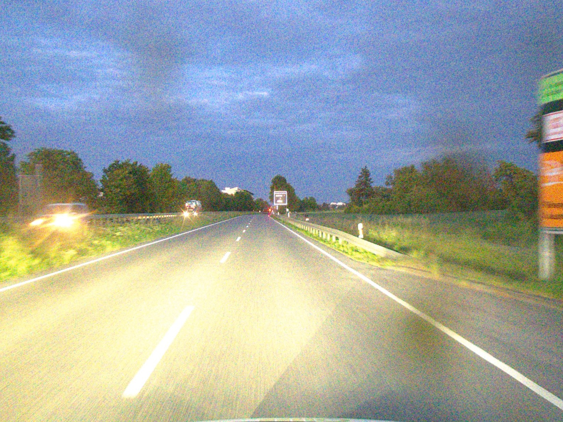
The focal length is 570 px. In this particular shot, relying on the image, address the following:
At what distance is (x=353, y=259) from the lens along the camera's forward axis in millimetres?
17944

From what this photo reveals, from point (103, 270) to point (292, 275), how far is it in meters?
4.59

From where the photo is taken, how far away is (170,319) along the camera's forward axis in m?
7.86

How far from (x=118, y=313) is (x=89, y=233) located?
45.7 feet

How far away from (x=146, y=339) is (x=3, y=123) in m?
40.6

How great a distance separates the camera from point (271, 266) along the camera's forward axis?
15326mm

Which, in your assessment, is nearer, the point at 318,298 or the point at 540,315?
the point at 540,315

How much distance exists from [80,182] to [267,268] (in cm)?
6966

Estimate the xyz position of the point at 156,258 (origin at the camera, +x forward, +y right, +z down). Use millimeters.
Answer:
(17159, -3777, 1373)

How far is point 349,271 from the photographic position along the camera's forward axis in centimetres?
1438

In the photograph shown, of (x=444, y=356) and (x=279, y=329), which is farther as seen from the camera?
(x=279, y=329)

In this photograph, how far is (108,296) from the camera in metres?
9.70

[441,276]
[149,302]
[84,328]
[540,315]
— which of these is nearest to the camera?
[84,328]

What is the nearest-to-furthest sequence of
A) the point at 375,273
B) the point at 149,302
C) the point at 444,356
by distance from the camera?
the point at 444,356 → the point at 149,302 → the point at 375,273

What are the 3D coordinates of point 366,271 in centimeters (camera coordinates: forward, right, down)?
(1441, 214, 147)

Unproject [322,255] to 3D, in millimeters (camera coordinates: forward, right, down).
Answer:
(19540, 1396, 1453)

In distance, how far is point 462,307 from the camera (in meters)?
9.11

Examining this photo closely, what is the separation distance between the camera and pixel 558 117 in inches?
418

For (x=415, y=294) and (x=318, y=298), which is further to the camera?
(x=415, y=294)

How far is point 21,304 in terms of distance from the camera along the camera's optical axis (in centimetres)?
891

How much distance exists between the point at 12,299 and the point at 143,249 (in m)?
11.8

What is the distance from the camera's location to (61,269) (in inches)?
548

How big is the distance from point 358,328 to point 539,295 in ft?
13.2
